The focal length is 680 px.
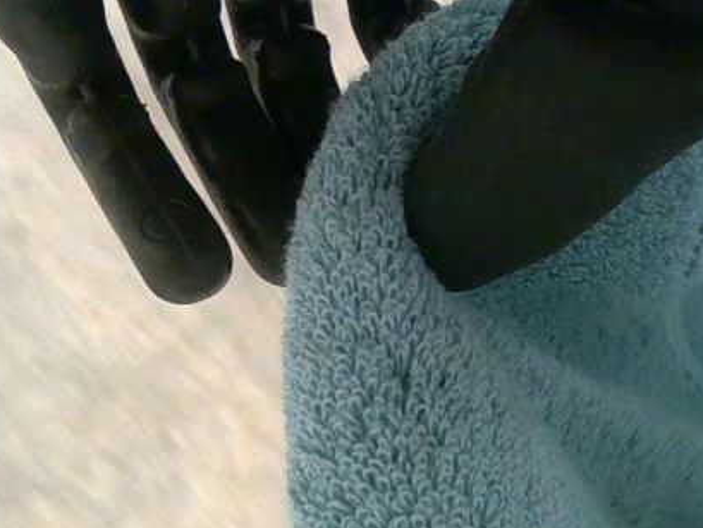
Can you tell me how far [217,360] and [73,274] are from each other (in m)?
0.135

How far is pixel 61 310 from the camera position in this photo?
0.539 m

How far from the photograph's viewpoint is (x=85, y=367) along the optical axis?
538 millimetres

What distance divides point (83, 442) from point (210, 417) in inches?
3.94

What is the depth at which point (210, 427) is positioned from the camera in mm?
560

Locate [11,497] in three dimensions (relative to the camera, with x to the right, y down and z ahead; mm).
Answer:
(-260, 179, 509)

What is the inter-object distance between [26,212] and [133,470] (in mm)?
223

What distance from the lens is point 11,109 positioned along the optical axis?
54.9 cm

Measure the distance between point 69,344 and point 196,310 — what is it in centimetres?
10.3

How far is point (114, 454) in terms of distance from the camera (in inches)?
21.06

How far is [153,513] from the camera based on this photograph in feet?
1.763

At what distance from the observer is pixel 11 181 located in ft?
1.777

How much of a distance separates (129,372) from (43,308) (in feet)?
0.273

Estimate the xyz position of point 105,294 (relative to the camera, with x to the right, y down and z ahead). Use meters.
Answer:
(-0.200, 0.026, 0.550)

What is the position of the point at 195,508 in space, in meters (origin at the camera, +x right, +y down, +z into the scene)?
(-0.128, 0.201, 0.547)

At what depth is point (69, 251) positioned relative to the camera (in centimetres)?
54.7

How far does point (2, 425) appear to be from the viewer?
515mm

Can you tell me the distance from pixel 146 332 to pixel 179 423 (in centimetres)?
8.0
